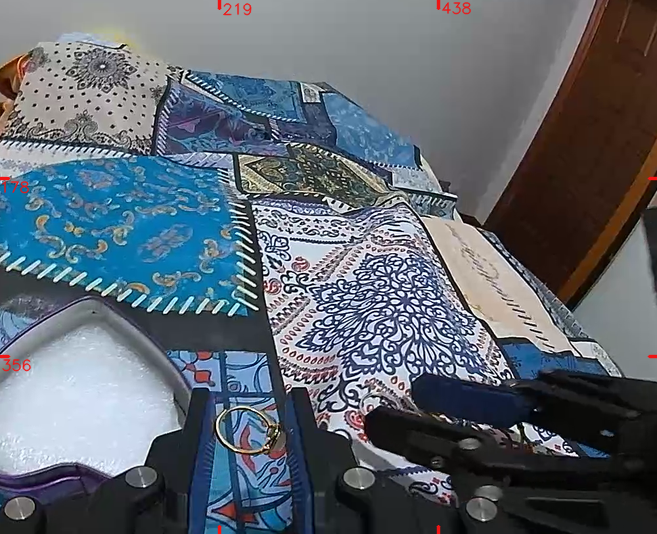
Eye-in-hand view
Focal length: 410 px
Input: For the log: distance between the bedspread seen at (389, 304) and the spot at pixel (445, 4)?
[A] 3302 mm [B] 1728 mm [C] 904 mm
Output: [B]
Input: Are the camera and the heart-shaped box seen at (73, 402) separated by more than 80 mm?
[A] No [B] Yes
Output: [B]
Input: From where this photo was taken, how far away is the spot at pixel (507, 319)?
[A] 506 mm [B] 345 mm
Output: [B]
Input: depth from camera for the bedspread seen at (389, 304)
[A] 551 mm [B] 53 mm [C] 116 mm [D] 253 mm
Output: [D]
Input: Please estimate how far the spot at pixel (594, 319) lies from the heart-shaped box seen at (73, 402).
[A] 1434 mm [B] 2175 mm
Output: [A]
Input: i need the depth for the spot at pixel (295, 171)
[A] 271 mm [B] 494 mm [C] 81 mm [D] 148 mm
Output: [B]
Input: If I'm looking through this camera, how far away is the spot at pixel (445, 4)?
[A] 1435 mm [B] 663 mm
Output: [A]
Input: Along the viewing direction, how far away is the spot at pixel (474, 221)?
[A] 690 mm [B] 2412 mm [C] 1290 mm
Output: [B]
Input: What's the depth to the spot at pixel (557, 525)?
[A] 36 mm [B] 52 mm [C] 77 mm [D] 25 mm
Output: [C]
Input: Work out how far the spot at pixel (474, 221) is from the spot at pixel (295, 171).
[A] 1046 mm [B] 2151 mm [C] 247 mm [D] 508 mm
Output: [B]
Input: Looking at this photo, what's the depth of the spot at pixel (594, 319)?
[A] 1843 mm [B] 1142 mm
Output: [B]
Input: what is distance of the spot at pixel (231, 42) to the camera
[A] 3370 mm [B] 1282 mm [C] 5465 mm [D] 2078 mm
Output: [B]
